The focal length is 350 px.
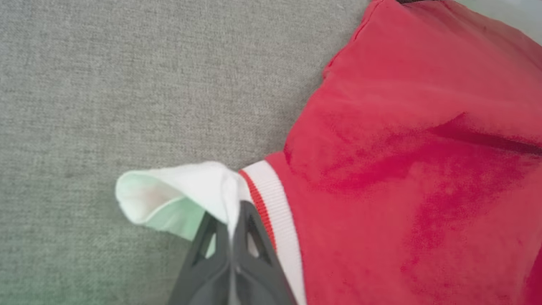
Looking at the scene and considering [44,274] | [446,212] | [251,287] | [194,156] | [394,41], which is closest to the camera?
[251,287]

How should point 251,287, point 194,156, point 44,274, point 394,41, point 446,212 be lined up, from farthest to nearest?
point 394,41
point 446,212
point 194,156
point 44,274
point 251,287

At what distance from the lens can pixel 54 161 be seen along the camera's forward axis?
114mm

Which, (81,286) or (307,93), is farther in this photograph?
(307,93)

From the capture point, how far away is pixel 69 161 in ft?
0.379

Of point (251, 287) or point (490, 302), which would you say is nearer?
point (251, 287)

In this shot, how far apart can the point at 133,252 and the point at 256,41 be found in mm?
116

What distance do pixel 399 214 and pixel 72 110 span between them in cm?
14.4

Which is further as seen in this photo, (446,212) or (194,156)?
(446,212)

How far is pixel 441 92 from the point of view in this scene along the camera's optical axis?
20.8 centimetres

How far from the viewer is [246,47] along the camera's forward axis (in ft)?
0.566

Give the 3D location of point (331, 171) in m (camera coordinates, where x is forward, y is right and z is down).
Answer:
(0.158, 0.026, 0.008)

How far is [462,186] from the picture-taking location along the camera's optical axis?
0.612 feet

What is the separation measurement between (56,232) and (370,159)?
0.438ft

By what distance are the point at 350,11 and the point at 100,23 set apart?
6.01 inches

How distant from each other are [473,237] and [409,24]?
0.148 m

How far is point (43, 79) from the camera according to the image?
4.96 inches

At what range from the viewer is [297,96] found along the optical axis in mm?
168

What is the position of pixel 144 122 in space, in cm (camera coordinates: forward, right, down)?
(13.3, -4.9, -1.2)

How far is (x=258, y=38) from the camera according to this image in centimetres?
17.8

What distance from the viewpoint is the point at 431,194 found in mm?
177

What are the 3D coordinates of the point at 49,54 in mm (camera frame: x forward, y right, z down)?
(132, -89, -39)

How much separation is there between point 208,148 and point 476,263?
12.9 centimetres
